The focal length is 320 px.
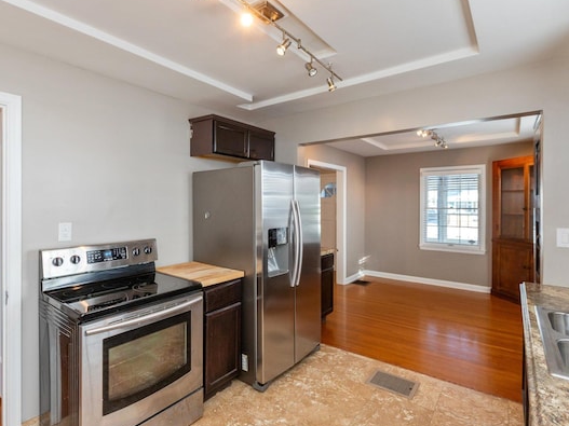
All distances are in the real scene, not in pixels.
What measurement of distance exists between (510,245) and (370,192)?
2450 mm

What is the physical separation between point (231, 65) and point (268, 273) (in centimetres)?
162

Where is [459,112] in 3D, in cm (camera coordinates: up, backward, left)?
(80, -266, -139)

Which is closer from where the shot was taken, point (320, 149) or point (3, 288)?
point (3, 288)

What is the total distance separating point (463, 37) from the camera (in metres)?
2.09

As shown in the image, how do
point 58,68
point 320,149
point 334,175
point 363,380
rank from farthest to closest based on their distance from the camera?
point 334,175
point 320,149
point 363,380
point 58,68

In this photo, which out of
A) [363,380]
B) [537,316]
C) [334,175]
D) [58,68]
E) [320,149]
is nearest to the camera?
[537,316]

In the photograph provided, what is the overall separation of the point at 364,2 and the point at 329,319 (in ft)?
11.3

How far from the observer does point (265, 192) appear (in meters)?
2.47

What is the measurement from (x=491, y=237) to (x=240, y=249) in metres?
4.64

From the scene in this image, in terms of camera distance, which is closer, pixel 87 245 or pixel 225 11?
pixel 225 11

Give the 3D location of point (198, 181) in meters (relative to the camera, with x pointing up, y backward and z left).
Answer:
(0.29, -2.92, 0.80)

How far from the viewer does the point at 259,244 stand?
2.48 m

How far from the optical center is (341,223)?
5.82 m

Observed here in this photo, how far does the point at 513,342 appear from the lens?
3.50 metres

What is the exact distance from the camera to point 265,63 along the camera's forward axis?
2.38 meters

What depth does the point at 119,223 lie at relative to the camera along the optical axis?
2.46m

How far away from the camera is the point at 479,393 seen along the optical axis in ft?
8.37

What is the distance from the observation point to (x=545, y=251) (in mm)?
2321

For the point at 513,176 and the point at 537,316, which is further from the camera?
the point at 513,176

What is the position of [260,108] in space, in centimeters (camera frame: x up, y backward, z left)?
(108, -331, 25)

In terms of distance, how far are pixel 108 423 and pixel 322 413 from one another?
137 cm

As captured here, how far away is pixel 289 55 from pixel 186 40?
27.7 inches
